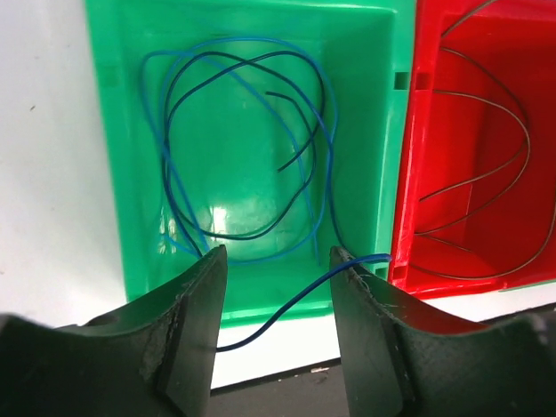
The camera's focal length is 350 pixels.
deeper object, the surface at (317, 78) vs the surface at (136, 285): surface at (317, 78)
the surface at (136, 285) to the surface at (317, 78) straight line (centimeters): 14.9
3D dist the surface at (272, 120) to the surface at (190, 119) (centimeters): 4.8
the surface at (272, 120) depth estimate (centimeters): 20.9
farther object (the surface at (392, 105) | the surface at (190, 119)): surface at (190, 119)
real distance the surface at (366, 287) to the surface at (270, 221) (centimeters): 13.7
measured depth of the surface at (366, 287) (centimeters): 9.6
